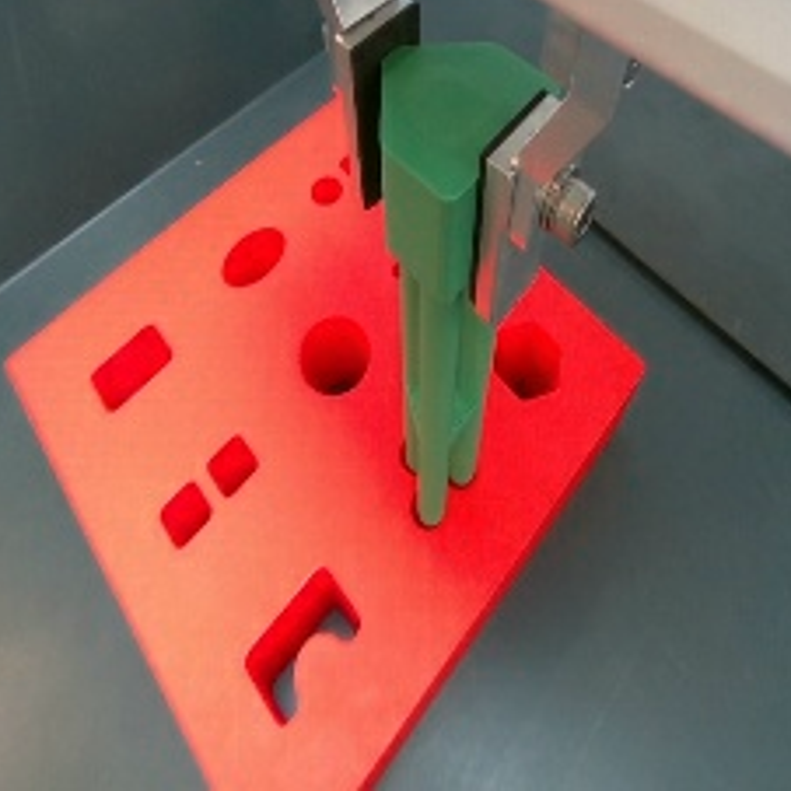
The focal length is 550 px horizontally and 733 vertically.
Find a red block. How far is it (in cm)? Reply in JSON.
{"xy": [274, 414], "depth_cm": 25.7}
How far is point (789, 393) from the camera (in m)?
0.318
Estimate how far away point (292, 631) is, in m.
0.235
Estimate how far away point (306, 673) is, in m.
0.209
